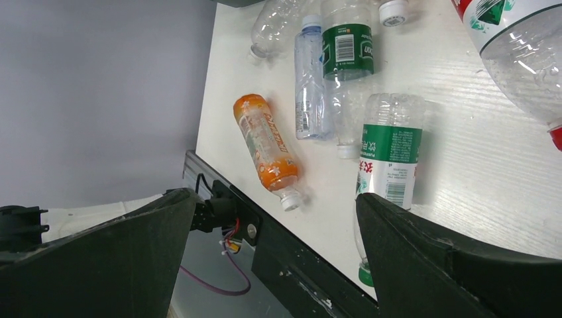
The left/right displacement of the red cap relative to the tool tip is 0.216 meters right.
The gripper's remaining advance to be level with the bottle at pixel <274, 160> is 0.207 meters.
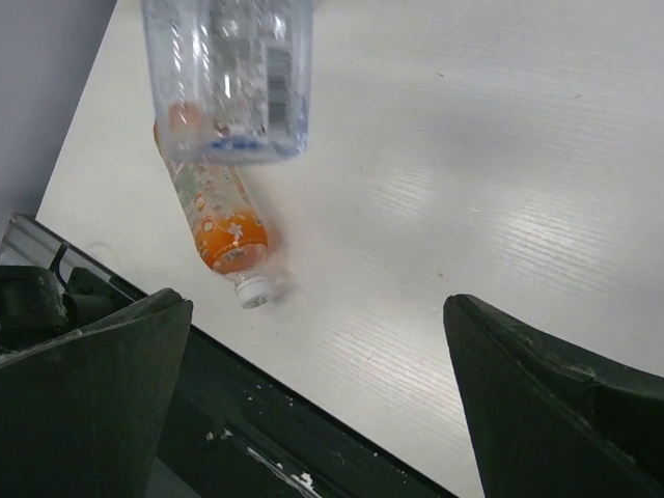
The left/right displacement of the white cap relative to the tool tip is 0.057 meters left.
The gripper's remaining advance to be level with the orange bottle is 0.175 meters.
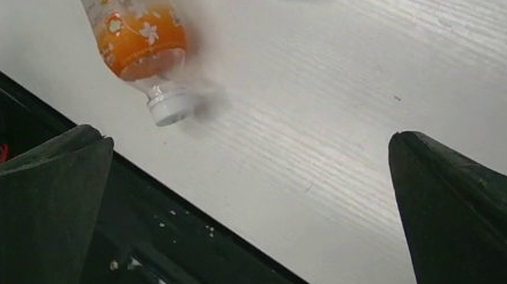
The left/right displacement of the white cap at pixel <172, 105> relative to the tool tip is 0.056 meters left.
The gripper's remaining advance to be level with the white cap at pixel <172, 105> is 0.126 meters.
